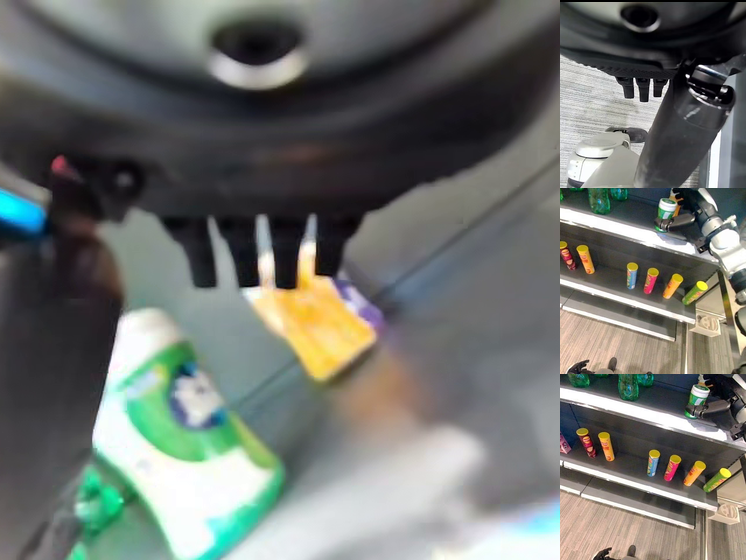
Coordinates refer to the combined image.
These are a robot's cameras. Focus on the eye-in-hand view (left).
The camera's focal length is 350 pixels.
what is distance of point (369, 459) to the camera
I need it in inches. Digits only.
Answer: 3.3
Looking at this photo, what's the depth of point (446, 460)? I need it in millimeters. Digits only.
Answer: 62
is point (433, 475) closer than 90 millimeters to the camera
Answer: yes
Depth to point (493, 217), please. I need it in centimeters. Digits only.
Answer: 22.9
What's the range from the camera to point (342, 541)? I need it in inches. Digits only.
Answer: 2.5
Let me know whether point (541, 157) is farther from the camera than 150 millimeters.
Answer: yes
